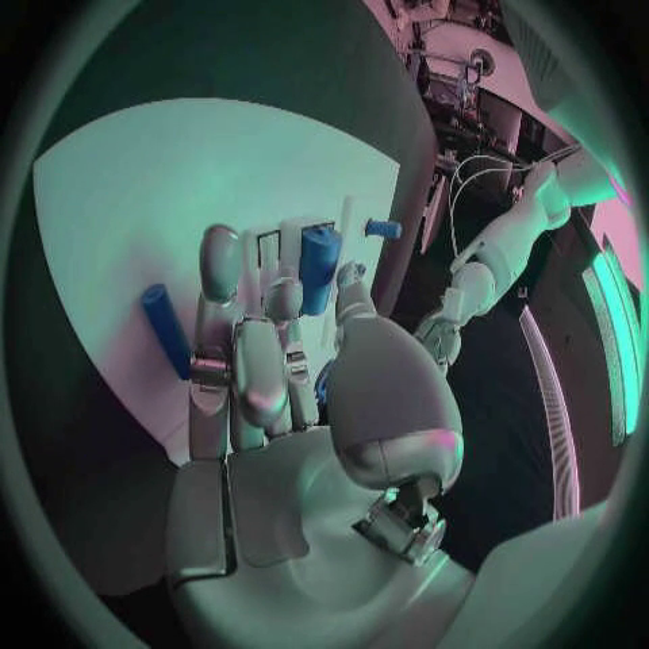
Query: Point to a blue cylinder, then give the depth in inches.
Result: (319, 268), 5.4 inches
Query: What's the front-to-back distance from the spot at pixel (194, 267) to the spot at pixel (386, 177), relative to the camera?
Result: about 5.4 inches
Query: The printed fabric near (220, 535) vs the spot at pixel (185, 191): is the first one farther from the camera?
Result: The camera can't see the printed fabric from here.
